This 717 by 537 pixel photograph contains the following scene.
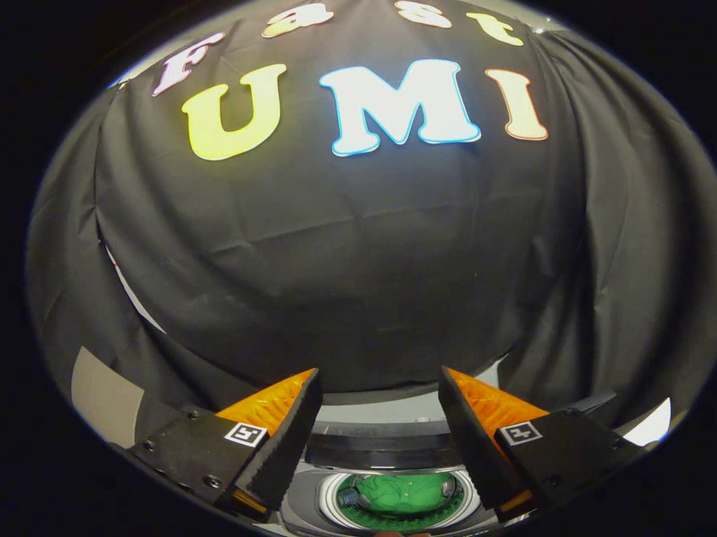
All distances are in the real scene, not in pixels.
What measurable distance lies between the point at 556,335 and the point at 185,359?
1.46 metres

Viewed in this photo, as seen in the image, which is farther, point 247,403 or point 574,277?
point 574,277

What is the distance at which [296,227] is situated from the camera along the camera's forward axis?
2.006ft

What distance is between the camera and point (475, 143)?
48.9 centimetres

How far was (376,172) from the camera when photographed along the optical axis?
542 millimetres

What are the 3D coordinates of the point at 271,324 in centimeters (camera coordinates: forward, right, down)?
(75.8, -29.2, 20.7)

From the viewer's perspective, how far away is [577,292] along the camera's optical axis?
0.55 meters

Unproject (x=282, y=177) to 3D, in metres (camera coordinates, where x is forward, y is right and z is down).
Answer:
(0.556, -0.194, -0.260)

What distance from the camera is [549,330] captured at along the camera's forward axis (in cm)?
69.5

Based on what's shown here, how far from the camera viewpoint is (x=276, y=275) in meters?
0.67

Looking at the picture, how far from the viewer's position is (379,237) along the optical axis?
618 mm

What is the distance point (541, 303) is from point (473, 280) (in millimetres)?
368

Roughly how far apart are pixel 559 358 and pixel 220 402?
1440 millimetres

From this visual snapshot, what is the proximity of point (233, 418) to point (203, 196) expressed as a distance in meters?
0.69

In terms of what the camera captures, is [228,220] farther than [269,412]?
Yes

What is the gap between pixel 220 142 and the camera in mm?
492

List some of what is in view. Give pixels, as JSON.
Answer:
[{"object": "drum", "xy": [399, 514]}, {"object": "washing machine", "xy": [379, 447]}]
